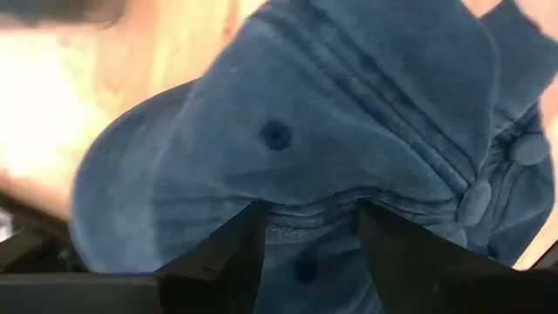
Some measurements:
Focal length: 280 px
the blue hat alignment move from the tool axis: 1.8cm right, 4.1cm up
